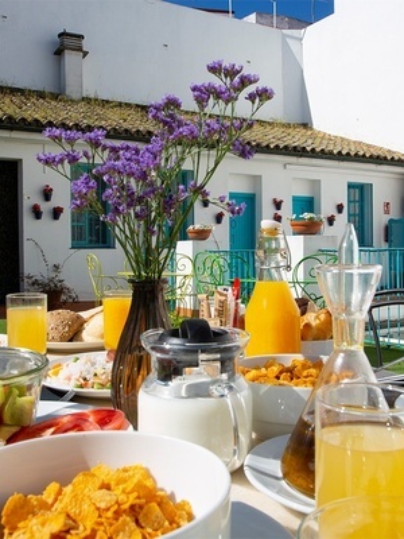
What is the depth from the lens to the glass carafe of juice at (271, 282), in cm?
128.0
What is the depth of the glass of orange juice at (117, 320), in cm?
152.0
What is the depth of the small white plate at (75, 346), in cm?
185.0
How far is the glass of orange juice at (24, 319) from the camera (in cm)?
161.0
